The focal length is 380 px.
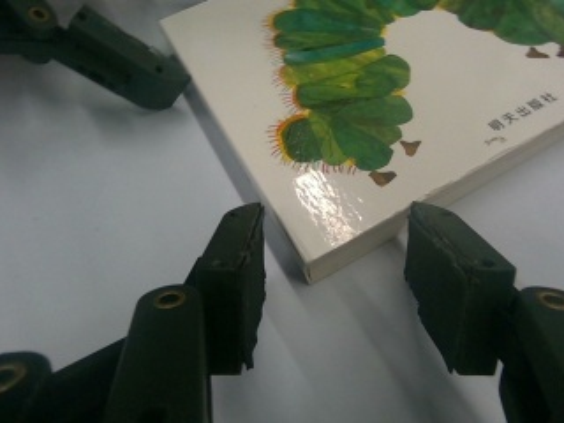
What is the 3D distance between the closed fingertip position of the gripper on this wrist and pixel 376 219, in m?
0.024

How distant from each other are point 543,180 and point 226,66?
4.28 inches

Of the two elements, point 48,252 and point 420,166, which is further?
point 48,252

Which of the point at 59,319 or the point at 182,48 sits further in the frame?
the point at 182,48

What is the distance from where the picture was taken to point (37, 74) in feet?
0.612

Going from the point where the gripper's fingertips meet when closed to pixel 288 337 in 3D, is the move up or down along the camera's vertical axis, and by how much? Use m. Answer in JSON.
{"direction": "down", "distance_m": 0.026}

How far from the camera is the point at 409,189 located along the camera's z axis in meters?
0.093

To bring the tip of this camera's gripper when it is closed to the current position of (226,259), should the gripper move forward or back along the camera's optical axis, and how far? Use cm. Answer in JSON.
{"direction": "back", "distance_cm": 4.1}

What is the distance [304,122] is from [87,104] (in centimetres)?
11.3

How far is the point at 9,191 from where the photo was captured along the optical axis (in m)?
0.151

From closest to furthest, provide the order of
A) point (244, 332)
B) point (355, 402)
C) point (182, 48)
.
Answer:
point (244, 332), point (355, 402), point (182, 48)

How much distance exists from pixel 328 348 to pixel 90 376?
0.202 feet

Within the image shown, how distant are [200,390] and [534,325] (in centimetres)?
5.0

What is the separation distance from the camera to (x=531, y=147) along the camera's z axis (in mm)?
101

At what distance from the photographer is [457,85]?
108 mm

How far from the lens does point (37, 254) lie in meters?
0.134

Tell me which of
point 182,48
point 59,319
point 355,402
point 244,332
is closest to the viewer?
point 244,332

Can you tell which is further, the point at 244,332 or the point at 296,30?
the point at 296,30

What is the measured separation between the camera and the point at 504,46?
116 millimetres

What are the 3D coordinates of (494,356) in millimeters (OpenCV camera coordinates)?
(39, 26, 67)

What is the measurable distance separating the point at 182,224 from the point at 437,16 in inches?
4.41

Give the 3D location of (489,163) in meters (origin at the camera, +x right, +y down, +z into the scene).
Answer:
(0.053, -0.012, 0.095)

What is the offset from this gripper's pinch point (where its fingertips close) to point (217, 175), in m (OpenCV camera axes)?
(-0.037, -0.021, 0.024)

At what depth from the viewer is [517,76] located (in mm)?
108

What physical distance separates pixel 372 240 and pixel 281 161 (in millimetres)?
32

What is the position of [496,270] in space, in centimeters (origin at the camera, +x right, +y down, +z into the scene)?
(3.6, 1.0, 6.2)

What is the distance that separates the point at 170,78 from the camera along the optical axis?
132 millimetres
